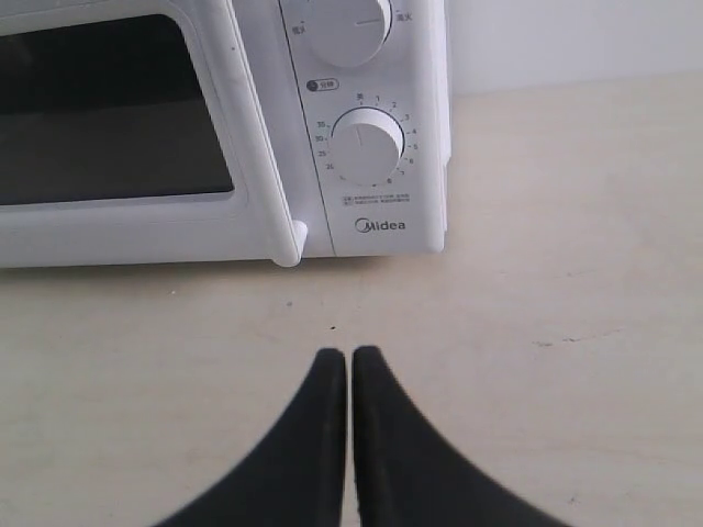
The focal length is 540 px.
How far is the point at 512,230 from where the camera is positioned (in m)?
0.423

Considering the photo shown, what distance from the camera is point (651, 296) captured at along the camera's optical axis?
0.346 m

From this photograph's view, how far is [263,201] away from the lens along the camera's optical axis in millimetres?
359

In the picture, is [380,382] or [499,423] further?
[499,423]

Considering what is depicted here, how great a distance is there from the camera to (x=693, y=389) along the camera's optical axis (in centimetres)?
29.0

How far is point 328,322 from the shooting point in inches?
14.53

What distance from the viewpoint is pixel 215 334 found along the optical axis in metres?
0.374

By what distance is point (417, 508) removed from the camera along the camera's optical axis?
62mm

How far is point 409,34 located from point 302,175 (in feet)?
0.384

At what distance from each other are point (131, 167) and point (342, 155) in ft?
0.524

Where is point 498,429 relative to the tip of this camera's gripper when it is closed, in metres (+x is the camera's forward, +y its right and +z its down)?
(0.167, 0.077, 0.066)

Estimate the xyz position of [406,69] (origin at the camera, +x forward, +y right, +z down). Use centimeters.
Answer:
(31.2, 3.3, -9.9)

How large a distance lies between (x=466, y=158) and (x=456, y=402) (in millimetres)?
282

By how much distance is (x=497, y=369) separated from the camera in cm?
31.8

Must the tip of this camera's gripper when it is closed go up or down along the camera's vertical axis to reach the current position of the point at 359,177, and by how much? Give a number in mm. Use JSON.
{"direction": "up", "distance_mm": 75}

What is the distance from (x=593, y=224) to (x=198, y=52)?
1.002 ft

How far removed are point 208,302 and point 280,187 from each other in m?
0.111

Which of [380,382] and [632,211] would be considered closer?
[380,382]

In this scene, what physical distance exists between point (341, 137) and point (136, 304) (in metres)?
0.208

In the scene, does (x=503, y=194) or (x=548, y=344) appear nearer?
(x=548, y=344)

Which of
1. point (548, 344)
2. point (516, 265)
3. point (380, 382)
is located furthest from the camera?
point (516, 265)

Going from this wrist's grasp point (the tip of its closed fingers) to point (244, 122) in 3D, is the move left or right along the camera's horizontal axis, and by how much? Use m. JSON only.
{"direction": "left", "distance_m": 0.064}

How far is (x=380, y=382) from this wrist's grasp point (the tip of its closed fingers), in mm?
24

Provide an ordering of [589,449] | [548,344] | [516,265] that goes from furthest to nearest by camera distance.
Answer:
[516,265]
[548,344]
[589,449]

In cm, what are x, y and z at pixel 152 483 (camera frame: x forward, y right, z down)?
(29.1, -10.5, 12.9)

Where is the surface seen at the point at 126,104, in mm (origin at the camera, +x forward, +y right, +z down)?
(356, -145, -89)

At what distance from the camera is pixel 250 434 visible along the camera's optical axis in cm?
30.7
